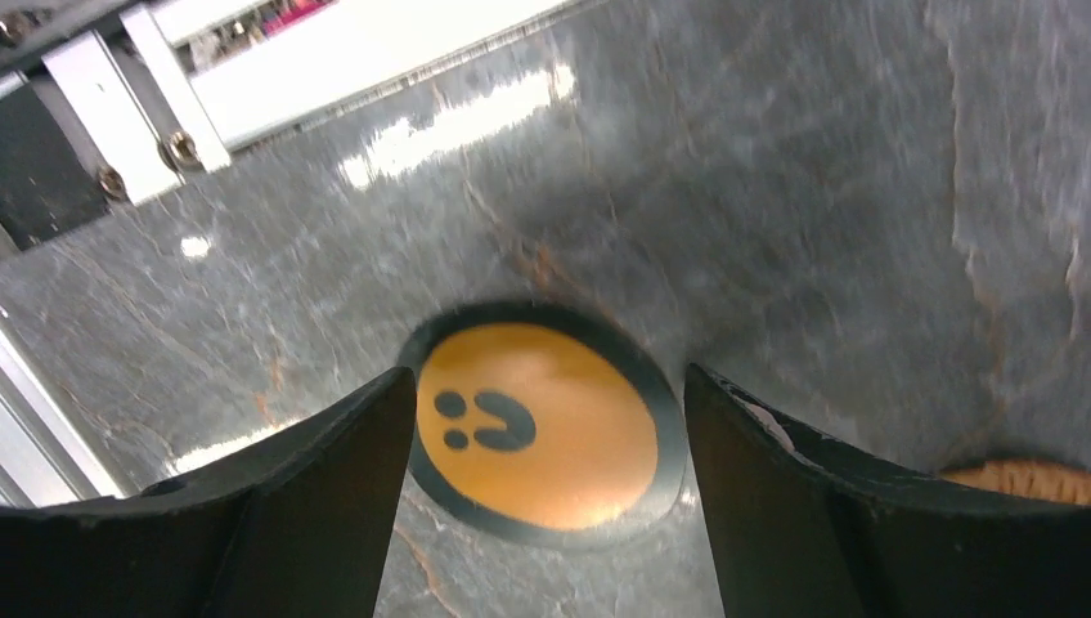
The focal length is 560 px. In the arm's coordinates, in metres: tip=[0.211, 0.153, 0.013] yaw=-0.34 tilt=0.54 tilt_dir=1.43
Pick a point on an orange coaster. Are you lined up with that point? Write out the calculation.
Orange coaster: pixel (1017, 477)
Going straight down, the gripper lands at: (549, 370)
Gap right in the image ~ 0.122 m
Gap up in the image ~ -0.022 m
Image right, in the arm's axes = (cos(yaw), sin(yaw)) = (cos(-0.34), sin(-0.34)) = (0.943, -0.333)
Image up, in the arm's axes = (-sin(yaw), cos(yaw)) = (0.333, 0.943)
Move = gap right * image right + gap up * image up = 0.122 * (0.943, -0.333) + (-0.022) * (0.333, 0.943) = (0.108, -0.061) m
Target = tip + move = (0.211, 0.153) + (0.108, -0.061) = (0.319, 0.092) m
Distance to move = sqrt(0.108**2 + (-0.061)**2) = 0.124 m
Lined up (within 0.02 m)? 0.124 >= 0.02, so no
